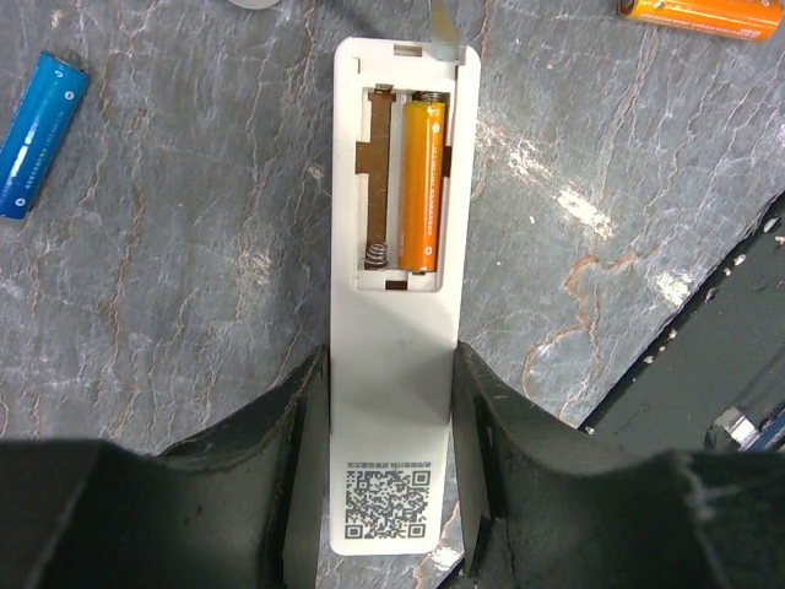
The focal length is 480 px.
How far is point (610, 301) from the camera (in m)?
0.159
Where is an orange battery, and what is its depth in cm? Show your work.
Pixel: (426, 111)
Edges: (419, 272), (426, 93)
Span in pixels = √((426 − 419)² + (272 − 93)²) = 179 px
Actual span ≈ 4.4 cm
Depth = focal length × actual span ÷ span in pixels = 480 × 4.4 ÷ 179 = 11.8 cm
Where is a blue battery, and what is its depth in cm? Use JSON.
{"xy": [55, 88], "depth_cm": 11.6}
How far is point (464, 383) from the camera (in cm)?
11.6
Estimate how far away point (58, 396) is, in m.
0.146
